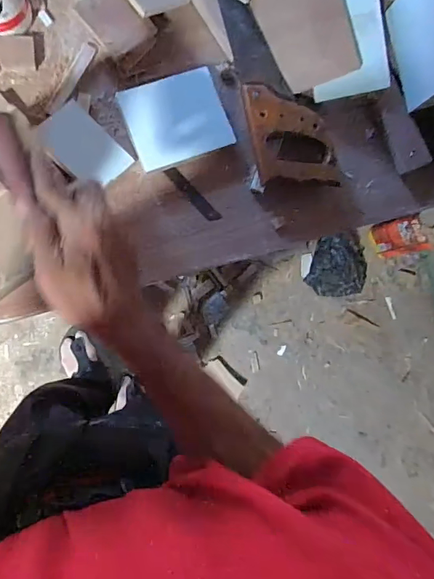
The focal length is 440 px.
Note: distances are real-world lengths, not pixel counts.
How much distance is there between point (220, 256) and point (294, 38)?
0.32 metres

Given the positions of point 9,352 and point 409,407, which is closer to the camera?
point 9,352

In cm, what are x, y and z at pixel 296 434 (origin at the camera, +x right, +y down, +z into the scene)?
(23.0, 43.2, 134.7)

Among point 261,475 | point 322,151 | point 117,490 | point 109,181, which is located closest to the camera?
point 261,475

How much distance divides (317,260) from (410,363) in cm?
45.5

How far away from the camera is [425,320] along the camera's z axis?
150.9 centimetres

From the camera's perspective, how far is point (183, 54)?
0.60 m

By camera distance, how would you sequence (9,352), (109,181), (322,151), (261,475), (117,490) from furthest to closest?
(9,352), (322,151), (109,181), (117,490), (261,475)

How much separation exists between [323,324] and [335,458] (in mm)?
1107

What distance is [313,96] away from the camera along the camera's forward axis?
2.062 feet

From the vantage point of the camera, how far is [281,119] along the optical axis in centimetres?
59.9

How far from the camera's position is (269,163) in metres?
0.59

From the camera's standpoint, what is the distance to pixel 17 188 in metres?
0.31

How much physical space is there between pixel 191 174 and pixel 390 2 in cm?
37.8

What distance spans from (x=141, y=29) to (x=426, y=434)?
1426 mm

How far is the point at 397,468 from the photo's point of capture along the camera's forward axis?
1.41 meters

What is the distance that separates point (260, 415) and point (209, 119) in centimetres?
99.0

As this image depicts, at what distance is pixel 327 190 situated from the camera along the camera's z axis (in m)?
0.61

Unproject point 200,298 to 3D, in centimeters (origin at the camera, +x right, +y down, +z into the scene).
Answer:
(-5.4, 2.8, 131.7)

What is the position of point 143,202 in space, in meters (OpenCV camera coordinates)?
(-0.099, -0.115, 0.571)

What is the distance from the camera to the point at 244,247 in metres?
0.60

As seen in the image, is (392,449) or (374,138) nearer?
(374,138)

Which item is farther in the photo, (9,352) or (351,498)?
(9,352)
